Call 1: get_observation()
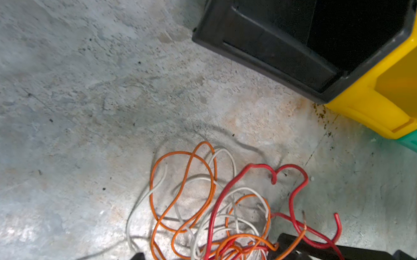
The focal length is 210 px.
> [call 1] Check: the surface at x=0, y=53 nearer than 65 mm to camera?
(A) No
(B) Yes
A
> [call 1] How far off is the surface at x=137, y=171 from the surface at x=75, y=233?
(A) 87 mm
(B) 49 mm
B
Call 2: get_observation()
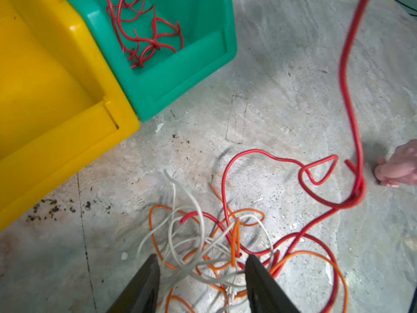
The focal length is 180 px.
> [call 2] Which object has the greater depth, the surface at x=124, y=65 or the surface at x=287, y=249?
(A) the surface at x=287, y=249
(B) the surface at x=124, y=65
A
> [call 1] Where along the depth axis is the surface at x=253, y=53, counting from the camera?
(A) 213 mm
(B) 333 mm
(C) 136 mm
C
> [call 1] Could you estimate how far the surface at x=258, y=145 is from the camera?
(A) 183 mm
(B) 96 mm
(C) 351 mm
A
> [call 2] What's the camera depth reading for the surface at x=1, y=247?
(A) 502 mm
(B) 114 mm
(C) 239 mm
B
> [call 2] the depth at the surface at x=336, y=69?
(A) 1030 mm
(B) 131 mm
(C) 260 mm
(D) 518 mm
C
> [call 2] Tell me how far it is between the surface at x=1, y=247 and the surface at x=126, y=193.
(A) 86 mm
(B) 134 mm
A
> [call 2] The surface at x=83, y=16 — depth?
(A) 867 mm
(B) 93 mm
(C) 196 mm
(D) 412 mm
B
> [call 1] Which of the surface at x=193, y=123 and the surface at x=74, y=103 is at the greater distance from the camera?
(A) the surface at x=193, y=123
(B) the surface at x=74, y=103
A
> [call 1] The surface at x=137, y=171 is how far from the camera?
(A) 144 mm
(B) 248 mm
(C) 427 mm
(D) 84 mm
A
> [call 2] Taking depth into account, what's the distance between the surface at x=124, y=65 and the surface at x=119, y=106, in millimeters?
25 mm
